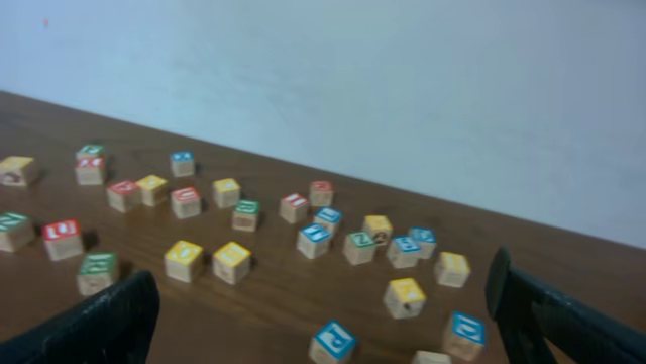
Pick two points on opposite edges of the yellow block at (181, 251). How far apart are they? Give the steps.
Real size: about 3.1 cm
Opposite edges: (171, 247), (196, 257)
Size in pixels = sqrt((196 - 171)^2 + (257 - 247)^2) = 27 px
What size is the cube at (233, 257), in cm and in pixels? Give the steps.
Real size: about 4.3 cm
Opposite edges: (221, 278), (241, 246)
Size in pixels = sqrt((241 - 221)^2 + (278 - 246)^2) = 38 px
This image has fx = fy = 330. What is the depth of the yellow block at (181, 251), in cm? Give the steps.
Distance from the camera = focal length * real size / size in pixels = 330 * 3.1 / 27 = 37.9 cm
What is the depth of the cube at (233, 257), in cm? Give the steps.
Distance from the camera = focal length * real size / size in pixels = 330 * 4.3 / 38 = 37.3 cm
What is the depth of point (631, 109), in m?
0.485
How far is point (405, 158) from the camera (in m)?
0.593
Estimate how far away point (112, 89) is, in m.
0.657
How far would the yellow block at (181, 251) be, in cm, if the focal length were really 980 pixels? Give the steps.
Distance from the camera = focal length * real size / size in pixels = 980 * 3.1 / 27 = 112.5 cm
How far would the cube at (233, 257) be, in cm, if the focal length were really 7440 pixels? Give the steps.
Distance from the camera = focal length * real size / size in pixels = 7440 * 4.3 / 38 = 841.9 cm
